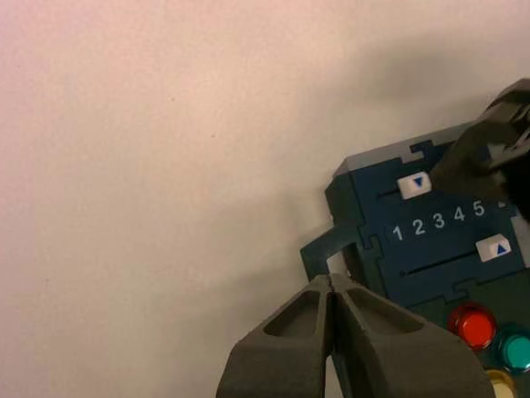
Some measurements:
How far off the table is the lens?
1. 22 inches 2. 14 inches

2

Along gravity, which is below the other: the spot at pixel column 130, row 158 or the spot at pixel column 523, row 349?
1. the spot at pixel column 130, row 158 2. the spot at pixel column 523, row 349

1

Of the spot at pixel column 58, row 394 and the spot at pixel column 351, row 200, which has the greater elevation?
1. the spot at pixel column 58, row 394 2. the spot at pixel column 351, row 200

2

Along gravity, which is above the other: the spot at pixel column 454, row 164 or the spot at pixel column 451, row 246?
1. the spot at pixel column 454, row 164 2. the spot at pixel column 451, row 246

1

